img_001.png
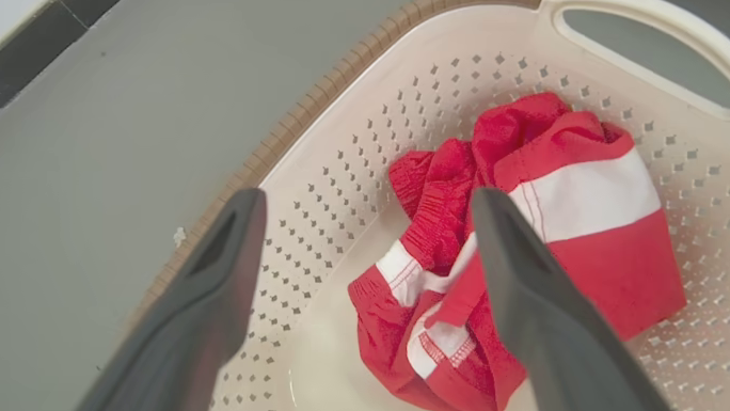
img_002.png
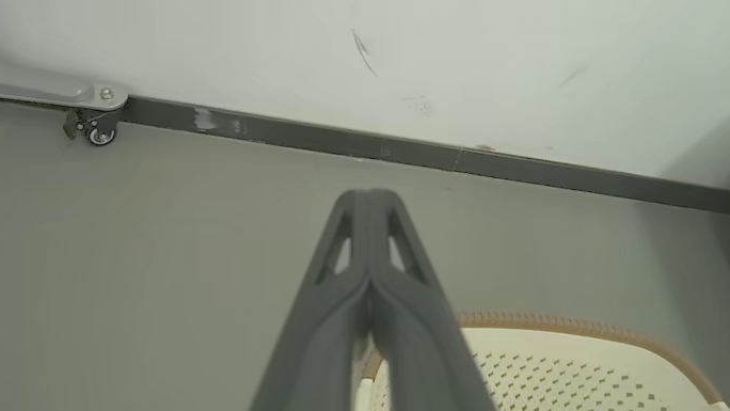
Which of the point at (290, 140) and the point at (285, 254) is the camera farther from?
The more distant is the point at (290, 140).
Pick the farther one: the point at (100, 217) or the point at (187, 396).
The point at (100, 217) is deeper.
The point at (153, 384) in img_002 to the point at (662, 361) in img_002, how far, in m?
I'd say 0.448 meters.
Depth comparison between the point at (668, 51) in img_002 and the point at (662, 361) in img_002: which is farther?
The point at (668, 51) in img_002, by depth.
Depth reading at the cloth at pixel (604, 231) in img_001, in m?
Looks like 0.284 meters.
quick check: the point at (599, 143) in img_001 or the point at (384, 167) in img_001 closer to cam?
the point at (599, 143) in img_001
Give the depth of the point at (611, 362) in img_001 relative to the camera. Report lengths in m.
Roughly 0.066 meters from the viewpoint.
